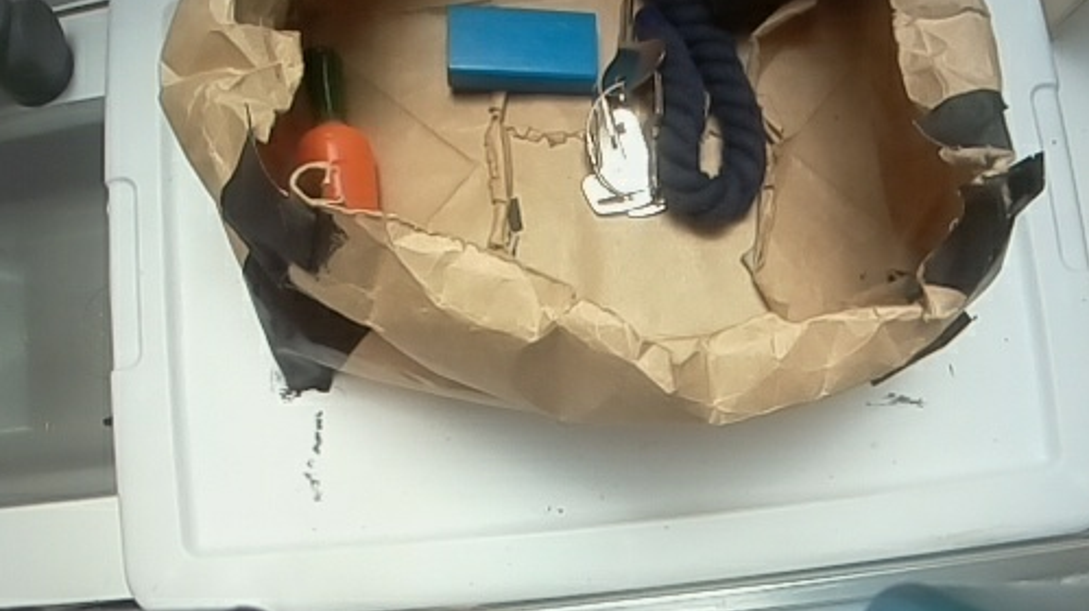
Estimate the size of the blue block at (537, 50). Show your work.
Real size ≈ 6.2 cm
Edge pixels: (449, 48), (599, 53)
Size in pixels = √((599 - 449)² + (53 - 48)²) = 150 px
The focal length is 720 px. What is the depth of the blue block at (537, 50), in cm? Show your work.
Distance = focal length · real size / size in pixels = 720 · 6.2 / 150 = 29.8 cm
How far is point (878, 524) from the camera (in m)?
0.29
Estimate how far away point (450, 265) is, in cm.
18.5
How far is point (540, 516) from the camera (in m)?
0.29
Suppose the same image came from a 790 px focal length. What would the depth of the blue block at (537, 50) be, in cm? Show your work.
Distance = focal length · real size / size in pixels = 790 · 6.2 / 150 = 32.7 cm
